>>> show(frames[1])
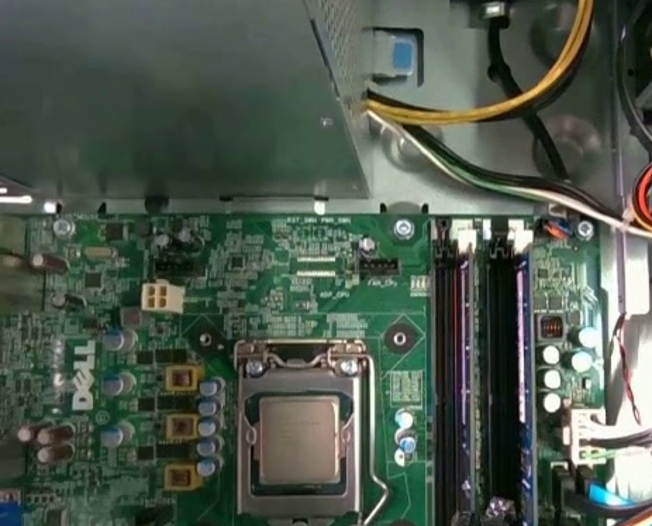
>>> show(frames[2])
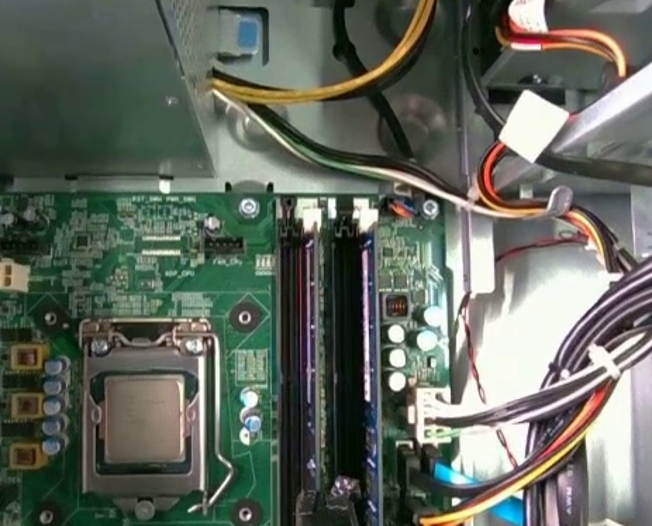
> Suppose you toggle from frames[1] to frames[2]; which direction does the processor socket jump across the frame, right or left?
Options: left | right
left
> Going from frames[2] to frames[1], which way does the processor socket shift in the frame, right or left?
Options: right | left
right
